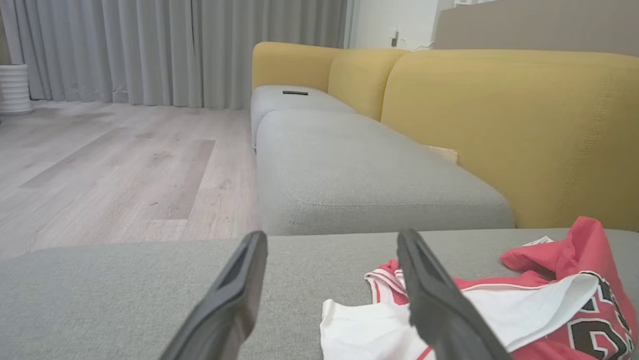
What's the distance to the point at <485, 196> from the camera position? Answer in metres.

0.772 m

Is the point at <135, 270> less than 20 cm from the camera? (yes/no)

no

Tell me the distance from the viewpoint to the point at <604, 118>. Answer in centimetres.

65.5 cm

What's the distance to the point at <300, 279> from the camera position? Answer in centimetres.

34.9 cm

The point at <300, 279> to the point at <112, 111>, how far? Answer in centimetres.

330.3 cm

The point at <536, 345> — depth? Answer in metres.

0.218 m

